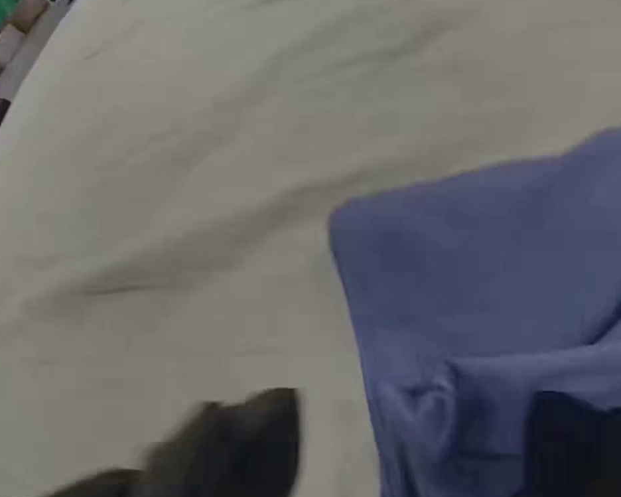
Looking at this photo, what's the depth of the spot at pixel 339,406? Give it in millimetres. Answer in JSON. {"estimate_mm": 156}
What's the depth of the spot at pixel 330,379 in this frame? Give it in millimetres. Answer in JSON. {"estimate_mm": 162}
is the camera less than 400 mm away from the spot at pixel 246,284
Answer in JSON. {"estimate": true}
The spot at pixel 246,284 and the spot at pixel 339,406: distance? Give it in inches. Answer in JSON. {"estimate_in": 3.1}
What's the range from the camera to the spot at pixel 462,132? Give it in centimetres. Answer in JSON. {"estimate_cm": 16.7}
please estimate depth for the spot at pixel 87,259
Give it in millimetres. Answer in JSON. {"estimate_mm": 276}
